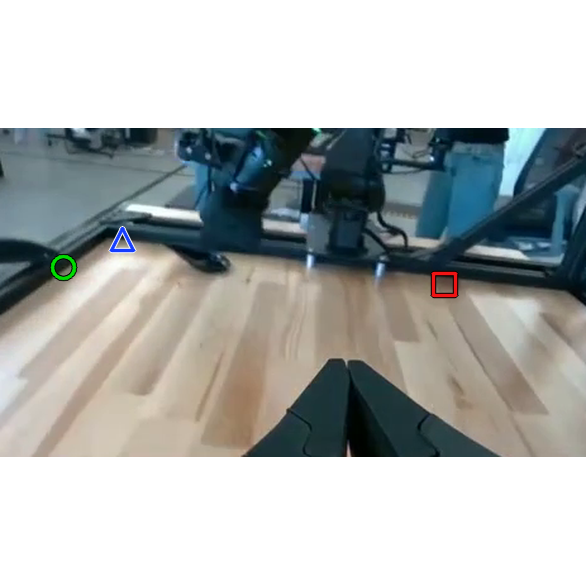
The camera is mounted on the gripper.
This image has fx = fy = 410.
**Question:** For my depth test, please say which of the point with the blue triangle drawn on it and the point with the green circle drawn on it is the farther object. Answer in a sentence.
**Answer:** The point with the blue triangle drawn on it, it's more distant.

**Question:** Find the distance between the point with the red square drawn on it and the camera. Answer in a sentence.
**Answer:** I'd estimate 24.4 in.

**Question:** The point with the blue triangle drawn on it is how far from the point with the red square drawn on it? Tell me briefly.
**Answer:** Around 19.8 in.

